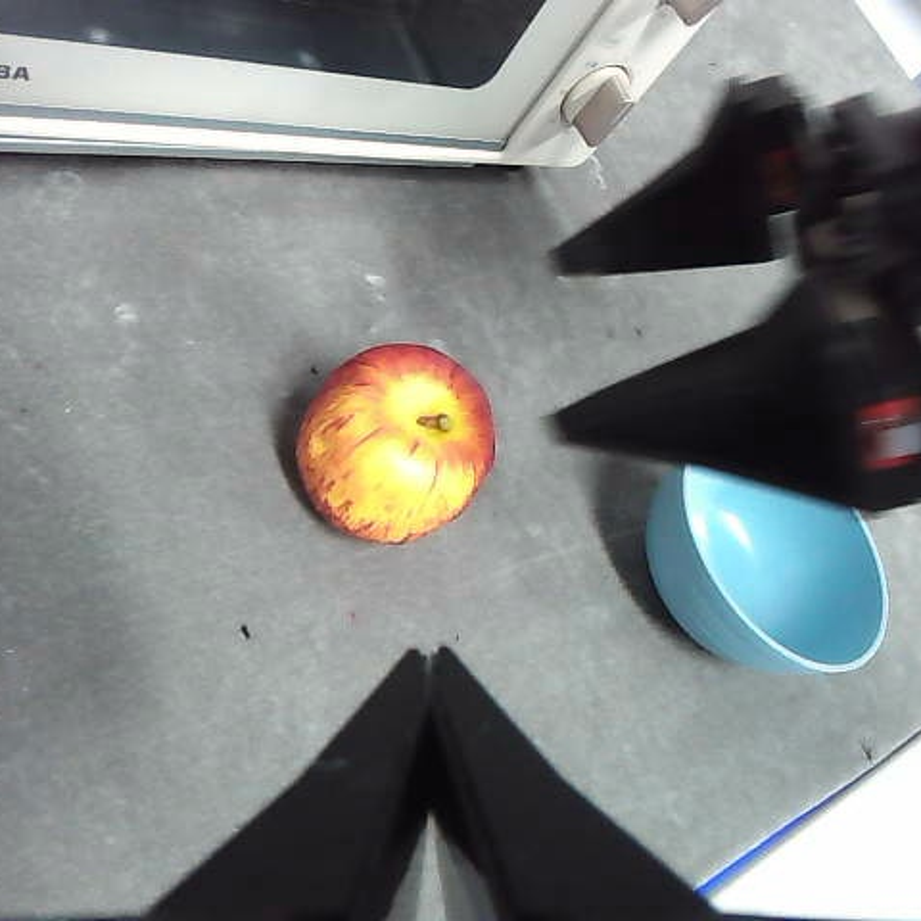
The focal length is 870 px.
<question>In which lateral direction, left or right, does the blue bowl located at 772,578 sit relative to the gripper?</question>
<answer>Right</answer>
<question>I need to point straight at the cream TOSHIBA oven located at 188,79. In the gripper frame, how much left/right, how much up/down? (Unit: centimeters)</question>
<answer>9.5 cm left, 9.1 cm up</answer>
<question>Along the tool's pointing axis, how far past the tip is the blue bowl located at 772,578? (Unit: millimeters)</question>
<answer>291 mm</answer>
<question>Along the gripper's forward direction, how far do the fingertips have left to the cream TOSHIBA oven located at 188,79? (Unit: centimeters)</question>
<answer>26.7 cm</answer>
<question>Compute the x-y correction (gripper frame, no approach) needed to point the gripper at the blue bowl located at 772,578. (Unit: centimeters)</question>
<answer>17.3 cm right, 14.0 cm down</answer>
